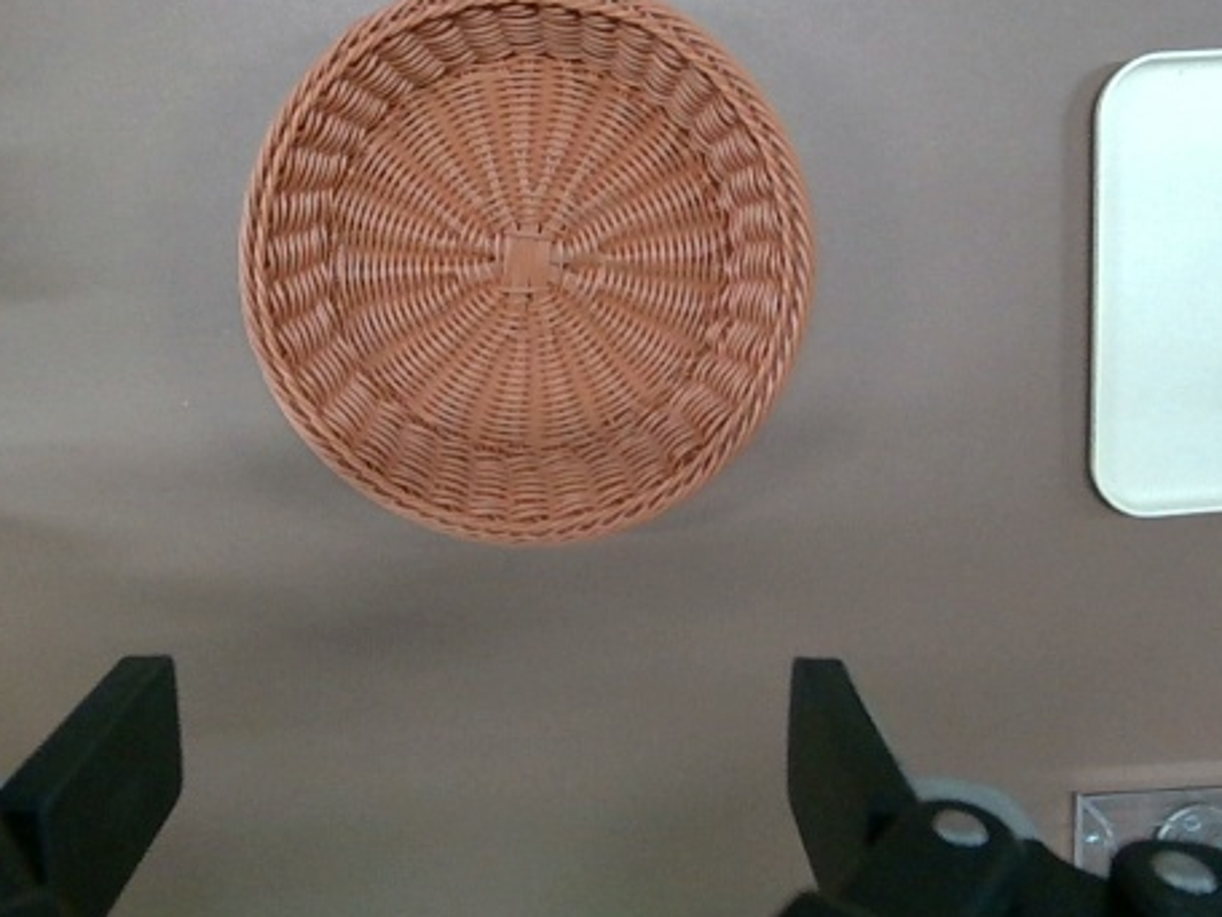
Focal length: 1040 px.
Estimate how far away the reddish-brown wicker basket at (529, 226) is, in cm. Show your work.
True size ≈ 29.3 cm
Opposite edges: (399, 511), (654, 0)
Size in pixels = √((654 - 399)² + (511 - 0)²) = 571 px
Depth = focal length · true size / size in pixels = 1040 · 29.3 / 571 = 53.4 cm
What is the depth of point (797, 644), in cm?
62.4
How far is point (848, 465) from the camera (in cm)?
60.9
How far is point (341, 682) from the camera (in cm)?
62.1
